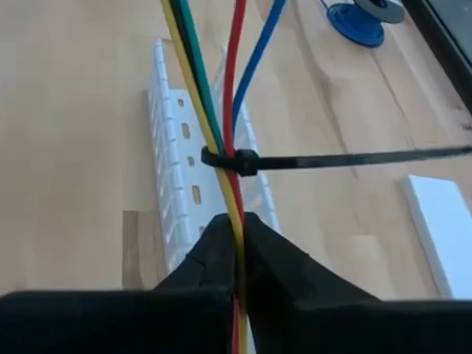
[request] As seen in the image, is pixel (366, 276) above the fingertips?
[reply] nope
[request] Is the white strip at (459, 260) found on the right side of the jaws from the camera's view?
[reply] yep
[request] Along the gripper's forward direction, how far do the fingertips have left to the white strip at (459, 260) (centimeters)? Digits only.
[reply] 9.7
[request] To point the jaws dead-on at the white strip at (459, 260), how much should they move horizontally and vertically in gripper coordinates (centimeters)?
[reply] right by 16.4 / down by 8.5
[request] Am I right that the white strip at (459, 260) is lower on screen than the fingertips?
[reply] yep
